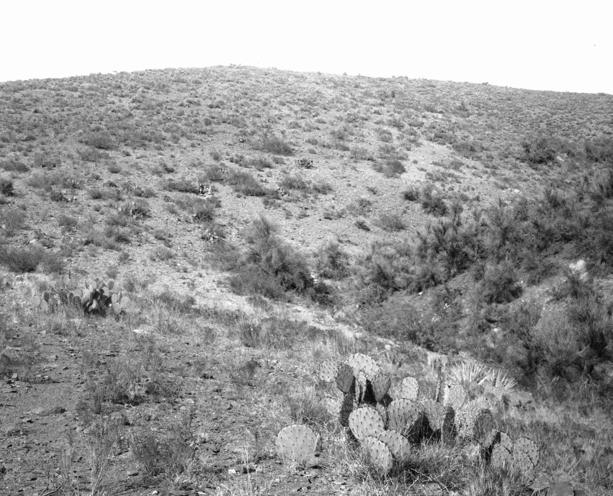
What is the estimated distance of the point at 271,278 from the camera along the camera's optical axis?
15898 mm

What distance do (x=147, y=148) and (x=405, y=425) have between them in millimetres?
25031

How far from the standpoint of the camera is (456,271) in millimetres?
13523

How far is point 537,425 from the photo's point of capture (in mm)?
6578

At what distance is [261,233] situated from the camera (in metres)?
18.9

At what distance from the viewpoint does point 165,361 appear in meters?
8.04

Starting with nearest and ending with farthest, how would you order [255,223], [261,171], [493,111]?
1. [255,223]
2. [261,171]
3. [493,111]

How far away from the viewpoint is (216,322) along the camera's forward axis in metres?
11.3

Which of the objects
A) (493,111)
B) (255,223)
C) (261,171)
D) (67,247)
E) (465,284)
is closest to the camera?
(465,284)

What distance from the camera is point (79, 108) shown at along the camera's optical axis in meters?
31.2

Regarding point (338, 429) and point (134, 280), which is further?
point (134, 280)

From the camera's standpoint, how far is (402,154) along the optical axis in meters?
29.3

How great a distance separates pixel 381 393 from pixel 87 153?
22.6 metres

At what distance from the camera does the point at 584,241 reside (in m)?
11.1

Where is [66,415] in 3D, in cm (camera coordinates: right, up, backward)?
(-293, -204, -559)

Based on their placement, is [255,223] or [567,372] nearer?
[567,372]

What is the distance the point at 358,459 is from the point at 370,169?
2360 centimetres

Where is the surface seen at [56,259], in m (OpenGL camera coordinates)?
(-7.99, -0.38, -14.63)

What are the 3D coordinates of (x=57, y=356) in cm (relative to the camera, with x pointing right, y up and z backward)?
(-412, -180, -758)

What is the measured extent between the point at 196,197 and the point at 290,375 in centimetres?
1522

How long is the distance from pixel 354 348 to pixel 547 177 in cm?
2140

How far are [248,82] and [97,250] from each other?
3236cm

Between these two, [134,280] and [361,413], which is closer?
[361,413]
